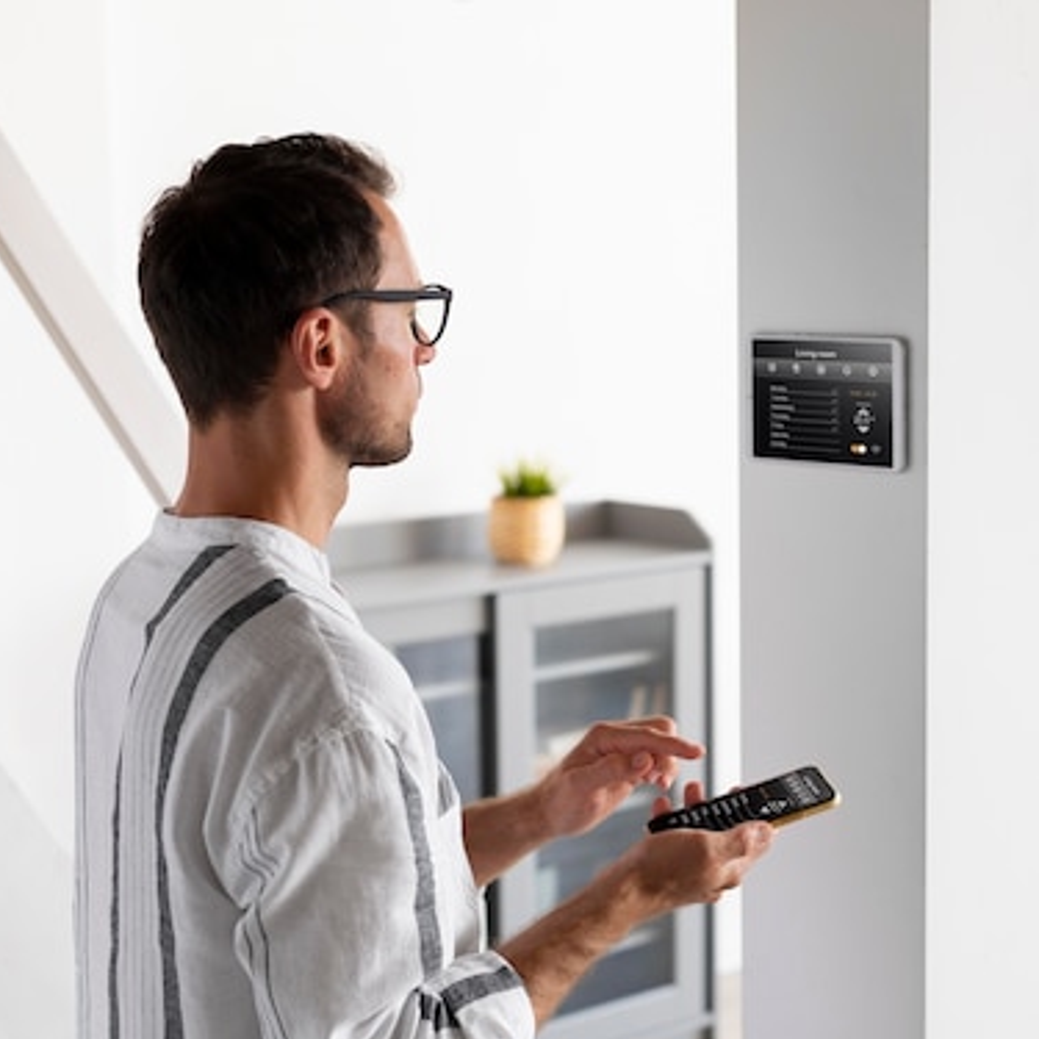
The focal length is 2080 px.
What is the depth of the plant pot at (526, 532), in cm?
409.8
